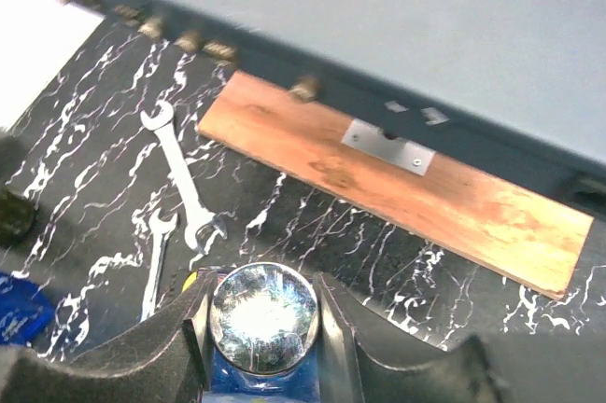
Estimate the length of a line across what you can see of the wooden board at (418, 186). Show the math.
Physical size ≈ 43.7 cm
Endpoints: (220, 93), (577, 260)
Apparent size = sqrt((577 - 220)^2 + (260 - 93)^2) = 394 px
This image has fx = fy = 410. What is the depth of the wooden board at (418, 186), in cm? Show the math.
Depth = focal length * physical size / apparent size = 410 * 43.7 / 394 = 45.5 cm
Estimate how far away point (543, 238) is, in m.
0.408
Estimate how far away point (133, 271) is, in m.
0.466
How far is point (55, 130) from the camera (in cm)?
55.0
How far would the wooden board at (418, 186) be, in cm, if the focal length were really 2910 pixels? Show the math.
Depth = focal length * physical size / apparent size = 2910 * 43.7 / 394 = 322.8 cm
